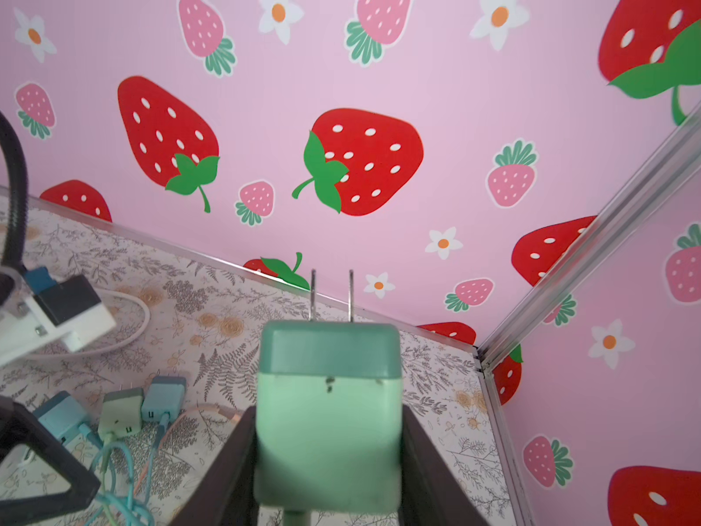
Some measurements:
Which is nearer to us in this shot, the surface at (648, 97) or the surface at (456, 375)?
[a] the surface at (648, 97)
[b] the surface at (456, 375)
[a] the surface at (648, 97)
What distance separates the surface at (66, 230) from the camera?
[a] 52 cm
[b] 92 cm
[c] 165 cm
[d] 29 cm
[a] 52 cm
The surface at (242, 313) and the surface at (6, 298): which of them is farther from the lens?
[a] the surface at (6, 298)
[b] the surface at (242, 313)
[b] the surface at (242, 313)
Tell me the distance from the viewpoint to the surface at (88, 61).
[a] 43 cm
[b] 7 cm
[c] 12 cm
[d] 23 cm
[a] 43 cm
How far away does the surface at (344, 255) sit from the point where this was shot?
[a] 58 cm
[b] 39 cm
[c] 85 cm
[a] 58 cm
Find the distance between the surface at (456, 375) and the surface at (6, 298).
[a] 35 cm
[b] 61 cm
[b] 61 cm
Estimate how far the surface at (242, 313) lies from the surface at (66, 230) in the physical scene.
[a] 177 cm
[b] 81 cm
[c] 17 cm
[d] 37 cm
[d] 37 cm
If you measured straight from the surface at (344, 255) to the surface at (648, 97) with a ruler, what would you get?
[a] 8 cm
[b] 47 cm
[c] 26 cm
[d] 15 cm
[b] 47 cm
